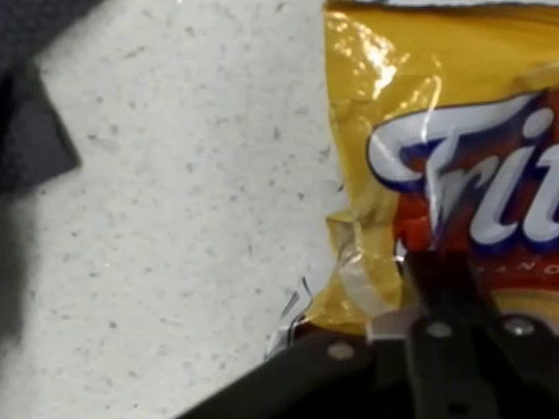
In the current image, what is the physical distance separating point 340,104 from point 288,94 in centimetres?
3.6

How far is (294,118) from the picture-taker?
0.183 meters

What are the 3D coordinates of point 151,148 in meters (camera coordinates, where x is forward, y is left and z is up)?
(0.186, 0.033, 0.016)

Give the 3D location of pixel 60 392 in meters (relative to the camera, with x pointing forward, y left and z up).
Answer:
(0.212, 0.064, -0.054)

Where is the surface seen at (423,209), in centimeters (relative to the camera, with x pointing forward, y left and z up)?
(15.2, -3.1, 0.0)

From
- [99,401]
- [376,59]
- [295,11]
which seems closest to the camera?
[376,59]

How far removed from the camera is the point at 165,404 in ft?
0.703

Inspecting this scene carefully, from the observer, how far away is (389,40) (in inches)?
5.61

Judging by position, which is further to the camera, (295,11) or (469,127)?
(295,11)

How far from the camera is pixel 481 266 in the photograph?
0.510 feet

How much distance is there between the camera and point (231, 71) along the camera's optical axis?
0.179 m

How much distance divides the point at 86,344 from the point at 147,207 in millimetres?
47

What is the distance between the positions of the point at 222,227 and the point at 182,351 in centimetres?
4.1

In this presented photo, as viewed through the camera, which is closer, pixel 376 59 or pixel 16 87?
pixel 376 59

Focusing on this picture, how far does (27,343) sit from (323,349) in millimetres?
118

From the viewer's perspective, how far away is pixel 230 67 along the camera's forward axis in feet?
0.586

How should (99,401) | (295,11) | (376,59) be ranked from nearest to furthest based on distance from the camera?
(376,59) → (295,11) → (99,401)

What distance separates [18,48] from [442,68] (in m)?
0.096

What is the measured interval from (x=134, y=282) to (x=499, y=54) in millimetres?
114

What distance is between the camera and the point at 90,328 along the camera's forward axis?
204 mm

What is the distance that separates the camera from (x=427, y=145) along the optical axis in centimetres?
14.7

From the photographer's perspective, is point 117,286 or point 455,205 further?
point 117,286

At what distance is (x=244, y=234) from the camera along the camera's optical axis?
0.639 feet
